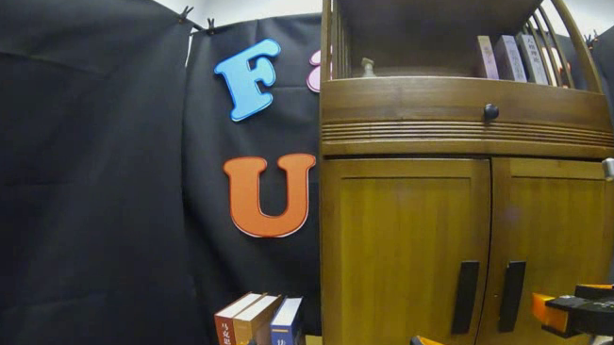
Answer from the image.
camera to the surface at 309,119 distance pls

Approximately 102.1 cm.

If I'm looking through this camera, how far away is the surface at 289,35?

Approximately 109.5 cm.

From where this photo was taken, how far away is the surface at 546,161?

Approximately 40.8 cm.

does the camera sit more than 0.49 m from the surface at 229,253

Yes.

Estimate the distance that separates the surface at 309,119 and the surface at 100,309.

Approximately 93.6 cm.

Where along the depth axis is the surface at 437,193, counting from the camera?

Approximately 45.7 cm.

